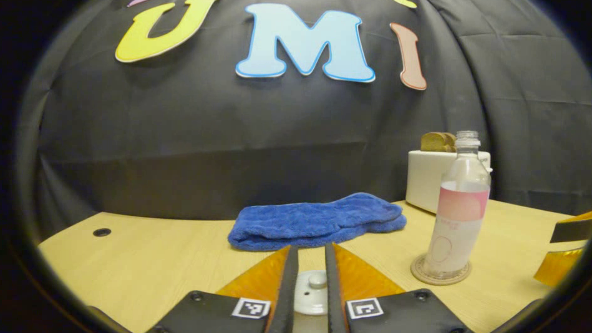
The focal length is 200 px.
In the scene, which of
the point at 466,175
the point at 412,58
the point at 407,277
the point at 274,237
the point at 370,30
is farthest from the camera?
the point at 412,58

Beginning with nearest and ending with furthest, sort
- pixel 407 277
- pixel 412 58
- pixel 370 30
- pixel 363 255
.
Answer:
pixel 407 277, pixel 363 255, pixel 370 30, pixel 412 58

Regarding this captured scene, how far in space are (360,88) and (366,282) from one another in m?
0.543

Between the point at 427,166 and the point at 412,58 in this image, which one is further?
the point at 412,58

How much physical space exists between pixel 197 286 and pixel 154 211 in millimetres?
349

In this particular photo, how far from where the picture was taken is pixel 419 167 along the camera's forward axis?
17.68 inches

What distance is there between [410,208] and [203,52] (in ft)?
2.455

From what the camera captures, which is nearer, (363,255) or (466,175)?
(466,175)

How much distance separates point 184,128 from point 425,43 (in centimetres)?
89.9

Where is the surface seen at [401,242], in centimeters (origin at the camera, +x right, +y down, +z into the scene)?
(19.4, 16.4, 31.1)

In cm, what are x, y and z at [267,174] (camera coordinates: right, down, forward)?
(-7.0, 2.4, 48.8)

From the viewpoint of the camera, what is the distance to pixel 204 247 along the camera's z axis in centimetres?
32.4

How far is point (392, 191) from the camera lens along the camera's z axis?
1.869ft

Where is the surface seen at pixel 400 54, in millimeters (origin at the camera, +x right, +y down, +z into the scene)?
(351, -435, 510)

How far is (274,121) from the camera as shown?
468 mm

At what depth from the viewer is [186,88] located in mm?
409

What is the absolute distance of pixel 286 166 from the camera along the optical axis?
19.42 inches

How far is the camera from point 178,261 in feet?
0.847

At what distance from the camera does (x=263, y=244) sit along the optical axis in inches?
13.03

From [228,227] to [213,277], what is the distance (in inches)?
8.29

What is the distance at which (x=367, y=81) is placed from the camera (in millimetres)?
486

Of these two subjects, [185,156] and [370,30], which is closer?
[185,156]

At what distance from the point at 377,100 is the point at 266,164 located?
37.2 centimetres
